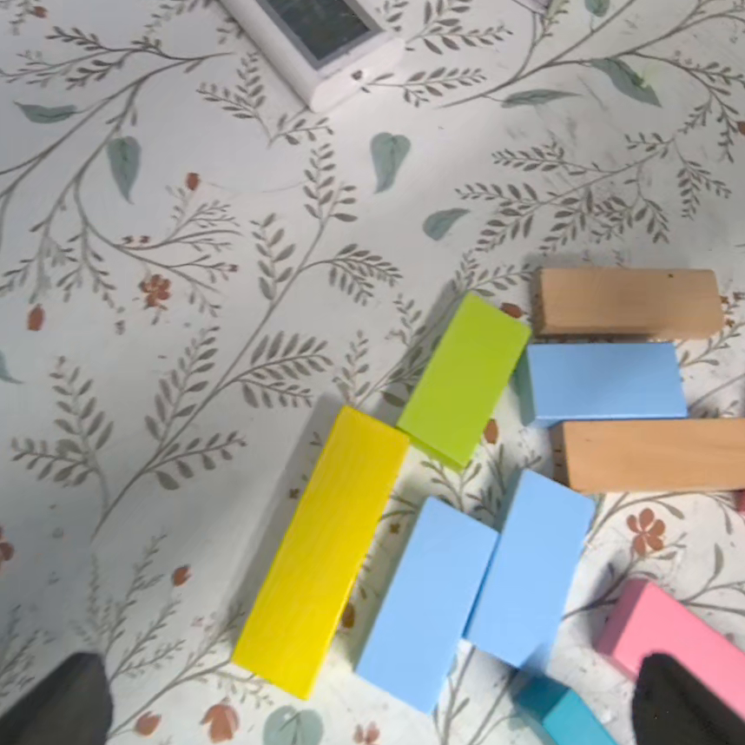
Is a small leftward camera yaw a good way to centre the plain tan block near (x=608, y=454)?

no

Which way, left or right in the image, would the light blue block near (x=405, y=661) be shoved if the pink block near (x=649, y=624) were pushed straight into it?

left

If the pink block near (x=649, y=624) were pushed straight toward the light blue block near (x=405, y=661), which way would it move from the camera's view, right or left?

left

From the camera's view, the space between the plain tan block near (x=608, y=454) and the yellow block near (x=284, y=636) lies on which side of the yellow block near (x=284, y=636), left or right?

right

